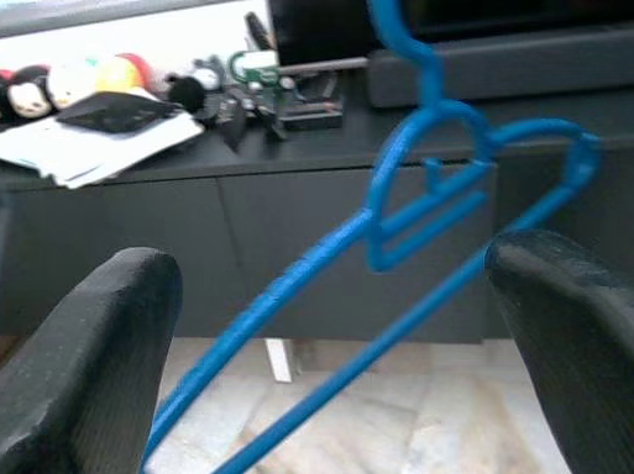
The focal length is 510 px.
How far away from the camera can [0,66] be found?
1.091 m

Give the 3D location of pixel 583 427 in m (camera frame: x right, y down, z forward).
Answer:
(0.040, 0.028, 0.075)

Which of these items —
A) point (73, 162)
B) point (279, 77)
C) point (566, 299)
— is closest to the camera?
point (566, 299)

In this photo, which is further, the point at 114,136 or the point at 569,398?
the point at 114,136

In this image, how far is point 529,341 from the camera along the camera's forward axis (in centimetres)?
8.9

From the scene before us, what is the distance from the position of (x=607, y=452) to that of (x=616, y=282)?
0.024 metres

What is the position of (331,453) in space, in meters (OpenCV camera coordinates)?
(0.026, 0.390, 0.894)

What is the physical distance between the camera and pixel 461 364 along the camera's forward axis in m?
1.030

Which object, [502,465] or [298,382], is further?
[298,382]

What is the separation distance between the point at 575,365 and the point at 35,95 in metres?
1.140

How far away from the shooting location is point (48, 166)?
2.350ft

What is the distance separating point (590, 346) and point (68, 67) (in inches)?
42.75

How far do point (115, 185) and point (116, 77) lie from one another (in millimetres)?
319

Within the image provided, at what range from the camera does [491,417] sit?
923 millimetres

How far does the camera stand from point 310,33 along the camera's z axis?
0.832 m

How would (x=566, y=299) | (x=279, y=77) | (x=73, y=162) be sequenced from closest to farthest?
(x=566, y=299) → (x=73, y=162) → (x=279, y=77)

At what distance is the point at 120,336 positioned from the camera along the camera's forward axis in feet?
0.226

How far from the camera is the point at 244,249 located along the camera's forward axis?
2.471 ft

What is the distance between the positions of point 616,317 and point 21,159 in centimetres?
85.1

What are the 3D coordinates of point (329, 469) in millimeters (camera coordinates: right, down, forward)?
(21, 407, 868)

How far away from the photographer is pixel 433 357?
1.056m

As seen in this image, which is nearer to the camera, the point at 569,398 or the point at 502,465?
the point at 569,398

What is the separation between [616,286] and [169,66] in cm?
108.1
